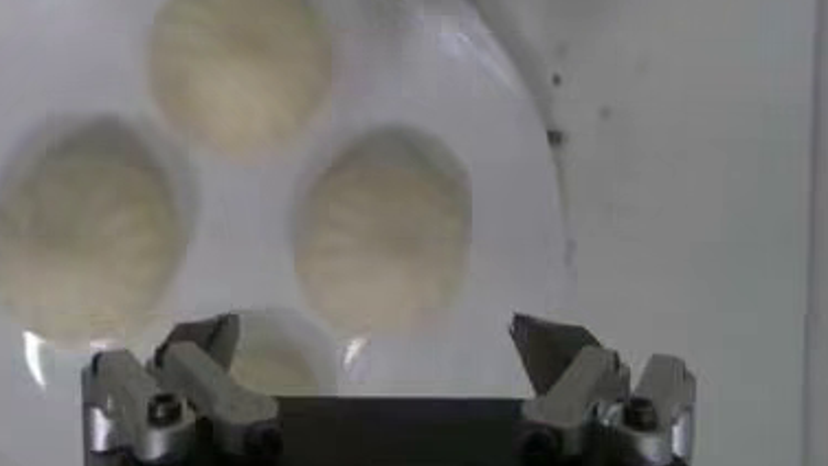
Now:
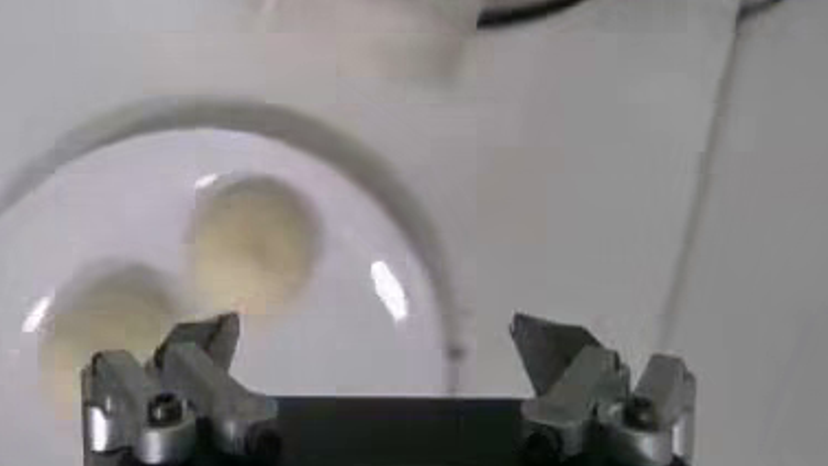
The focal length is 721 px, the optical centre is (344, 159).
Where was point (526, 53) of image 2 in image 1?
out of view
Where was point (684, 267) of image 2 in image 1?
out of view
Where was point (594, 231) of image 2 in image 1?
out of view
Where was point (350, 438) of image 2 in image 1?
on the gripper
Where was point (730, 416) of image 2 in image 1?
out of view
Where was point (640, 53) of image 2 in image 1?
out of view
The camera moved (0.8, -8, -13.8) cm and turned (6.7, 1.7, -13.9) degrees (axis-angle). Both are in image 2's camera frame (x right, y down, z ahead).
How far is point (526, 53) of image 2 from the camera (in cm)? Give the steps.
Match in image 1: out of view, so can't triangulate
Depth by eye ≈ 51.3 cm
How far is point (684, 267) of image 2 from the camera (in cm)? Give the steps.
Match in image 1: out of view, so can't triangulate
Depth by eye ≈ 52.6 cm
